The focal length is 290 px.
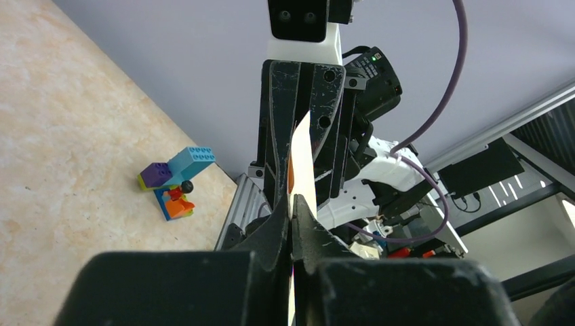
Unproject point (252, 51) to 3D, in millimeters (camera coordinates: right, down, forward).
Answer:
(-97, -270, 712)

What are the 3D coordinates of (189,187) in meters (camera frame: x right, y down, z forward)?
(-0.194, 0.045, 0.552)

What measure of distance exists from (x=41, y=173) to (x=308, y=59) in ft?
1.40

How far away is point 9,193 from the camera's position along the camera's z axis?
14.58 inches

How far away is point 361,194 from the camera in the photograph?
0.55 m

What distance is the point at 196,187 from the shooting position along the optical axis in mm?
678

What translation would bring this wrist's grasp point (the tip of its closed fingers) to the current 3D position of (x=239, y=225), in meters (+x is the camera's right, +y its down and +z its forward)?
(-0.132, 0.136, 0.578)

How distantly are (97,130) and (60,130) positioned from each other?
65 mm

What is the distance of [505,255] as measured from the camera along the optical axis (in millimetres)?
3287

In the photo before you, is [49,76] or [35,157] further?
[49,76]

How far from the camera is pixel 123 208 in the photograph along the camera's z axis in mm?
492

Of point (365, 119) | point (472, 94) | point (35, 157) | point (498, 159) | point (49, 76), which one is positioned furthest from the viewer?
point (498, 159)

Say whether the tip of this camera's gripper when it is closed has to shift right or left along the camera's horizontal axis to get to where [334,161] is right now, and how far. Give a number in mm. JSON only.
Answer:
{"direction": "right", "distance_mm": 33}

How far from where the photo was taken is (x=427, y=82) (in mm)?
738

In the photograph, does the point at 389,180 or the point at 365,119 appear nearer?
the point at 365,119

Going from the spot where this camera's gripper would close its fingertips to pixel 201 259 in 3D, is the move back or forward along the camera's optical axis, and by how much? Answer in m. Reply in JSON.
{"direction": "back", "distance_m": 0.116}

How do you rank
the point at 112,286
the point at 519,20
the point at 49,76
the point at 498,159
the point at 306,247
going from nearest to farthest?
the point at 112,286 → the point at 306,247 → the point at 49,76 → the point at 519,20 → the point at 498,159

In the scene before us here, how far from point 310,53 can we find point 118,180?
44.6 cm

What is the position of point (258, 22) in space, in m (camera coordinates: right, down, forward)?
(-0.080, -0.328, 0.679)

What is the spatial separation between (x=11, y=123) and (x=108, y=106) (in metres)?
0.18

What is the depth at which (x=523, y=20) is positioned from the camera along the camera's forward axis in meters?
0.66

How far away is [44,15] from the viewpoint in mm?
579

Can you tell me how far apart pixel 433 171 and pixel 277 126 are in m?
0.79

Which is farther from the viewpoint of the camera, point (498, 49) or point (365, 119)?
point (498, 49)

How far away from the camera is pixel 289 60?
226 mm

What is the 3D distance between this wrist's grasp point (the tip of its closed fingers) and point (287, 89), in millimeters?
91

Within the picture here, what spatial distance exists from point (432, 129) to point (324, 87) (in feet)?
2.30
